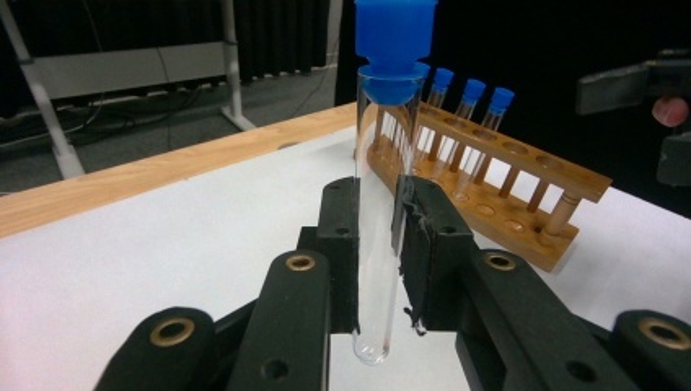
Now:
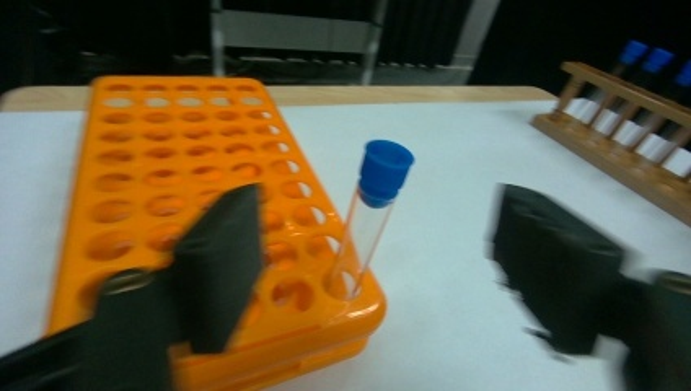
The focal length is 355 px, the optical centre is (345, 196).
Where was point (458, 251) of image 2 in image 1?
out of view
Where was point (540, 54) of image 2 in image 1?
hidden
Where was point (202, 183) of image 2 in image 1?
out of view
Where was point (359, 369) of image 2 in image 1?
out of view
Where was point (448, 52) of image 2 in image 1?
[321, 53]
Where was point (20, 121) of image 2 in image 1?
out of view
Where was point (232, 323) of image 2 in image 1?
on the gripper
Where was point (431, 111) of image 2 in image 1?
[233, 177]
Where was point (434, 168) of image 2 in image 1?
[216, 274]
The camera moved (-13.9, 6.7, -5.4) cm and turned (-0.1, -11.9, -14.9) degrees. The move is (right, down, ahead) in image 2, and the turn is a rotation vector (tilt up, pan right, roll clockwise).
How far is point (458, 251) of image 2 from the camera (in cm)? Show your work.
Match in image 1: out of view, so can't triangulate
Estimated depth ≈ 25.9 cm
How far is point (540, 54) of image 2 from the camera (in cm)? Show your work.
Match in image 1: hidden, so can't triangulate
Estimated depth ≈ 130.0 cm
